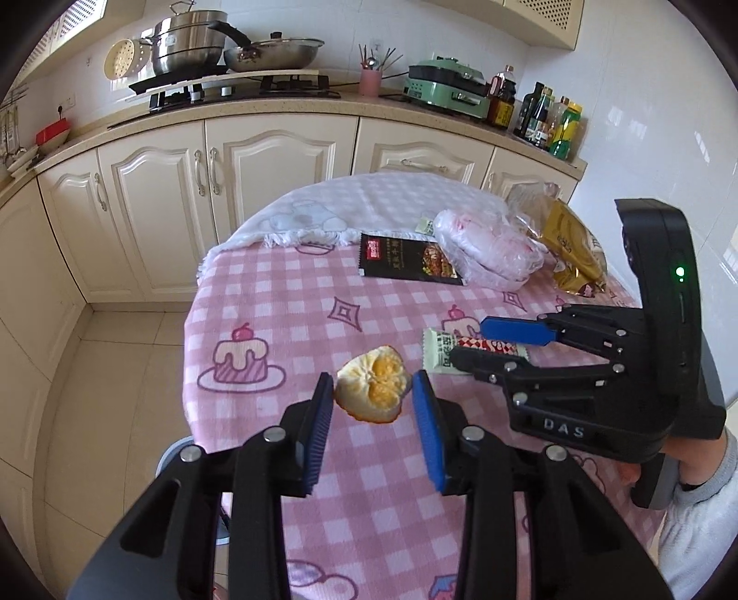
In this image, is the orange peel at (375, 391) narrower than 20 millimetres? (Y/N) N.
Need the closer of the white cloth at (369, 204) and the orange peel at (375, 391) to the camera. orange peel
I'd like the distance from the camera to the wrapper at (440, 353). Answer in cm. 18.7
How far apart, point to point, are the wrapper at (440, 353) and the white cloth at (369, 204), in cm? 21.4
